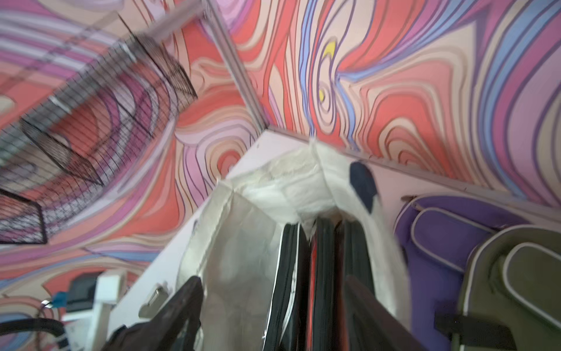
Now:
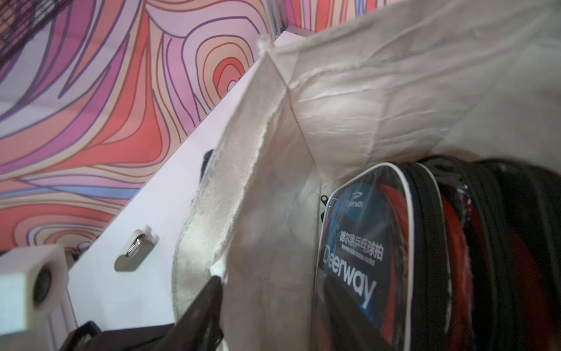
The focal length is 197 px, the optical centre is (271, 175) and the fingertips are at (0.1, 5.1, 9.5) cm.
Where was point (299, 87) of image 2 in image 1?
[239, 190]
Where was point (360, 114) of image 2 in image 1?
[275, 197]
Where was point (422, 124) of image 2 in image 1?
[313, 199]
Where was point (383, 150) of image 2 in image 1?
[305, 213]
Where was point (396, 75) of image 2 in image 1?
[276, 184]
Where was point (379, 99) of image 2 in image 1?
[279, 191]
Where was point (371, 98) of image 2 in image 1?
[275, 191]
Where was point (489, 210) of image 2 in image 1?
[322, 246]
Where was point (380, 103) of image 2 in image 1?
[280, 193]
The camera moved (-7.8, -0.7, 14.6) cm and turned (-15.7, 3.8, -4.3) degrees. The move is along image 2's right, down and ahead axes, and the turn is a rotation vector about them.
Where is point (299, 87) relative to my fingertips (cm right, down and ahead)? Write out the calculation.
Same point in image 1: (239, 190)
Lens distortion: small
Corrected for the turn = (239, 190) rotated by (15.7, -3.8, 4.3) degrees = (226, 132)
Disparity in x = 226 - 299 = -73 px
Pixels from centre = 226 - 271 = -45 px
Depth = (focal length * move right - pixels from centre * move ahead) / disparity = (197 * (-7.8) - (-45) * 14.6) / (-73) = (-1536.6 - (-657)) / (-73) = -879.6 / (-73) = 12.0 cm
Right of the camera ≈ 1.7 cm
Down from the camera ≈ -5.0 cm
From the fingertips = (right, down, depth) - fingertips = (1.7, -5.0, 12.0) - (0.1, 5.1, 9.5) = (1.6, -10.1, 2.5) cm
Between the fingers? no
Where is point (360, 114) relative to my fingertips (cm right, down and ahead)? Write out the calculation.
Same point in image 1: (275, 197)
Lens distortion: small
Corrected for the turn = (275, 197) rotated by (15.7, -3.8, 4.3) degrees = (262, 142)
Disparity in x = 262 - 360 = -98 px
Pixels from centre = 262 - 271 = -9 px
Depth = (focal length * move right - pixels from centre * move ahead) / disparity = (197 * (-7.8) - (-9) * 14.6) / (-98) = (-1536.6 - (-131.4)) / (-98) = -1405.2 / (-98) = 14.3 cm
Right of the camera ≈ 6.6 cm
Down from the camera ≈ -4.1 cm
From the fingertips = (right, down, depth) - fingertips = (6.6, -4.1, 14.3) - (0.1, 5.1, 9.5) = (6.5, -9.2, 4.8) cm
Between the fingers? no
